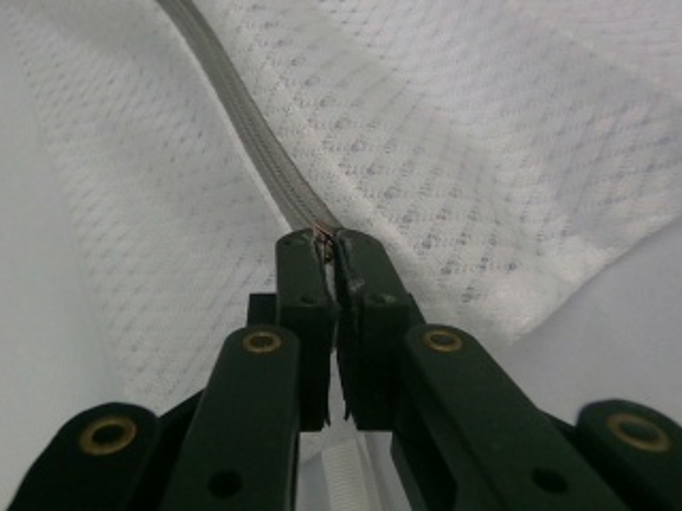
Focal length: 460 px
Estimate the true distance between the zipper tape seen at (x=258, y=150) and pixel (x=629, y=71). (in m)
About 0.109 m apart.

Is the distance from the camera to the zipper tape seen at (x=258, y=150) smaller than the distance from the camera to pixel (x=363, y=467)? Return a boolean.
false

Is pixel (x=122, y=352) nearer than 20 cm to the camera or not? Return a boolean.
true

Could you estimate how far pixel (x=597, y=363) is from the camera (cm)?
I'd estimate 11.7 cm.

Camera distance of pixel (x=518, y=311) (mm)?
I'd say 116 mm.

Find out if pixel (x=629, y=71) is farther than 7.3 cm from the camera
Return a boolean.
true

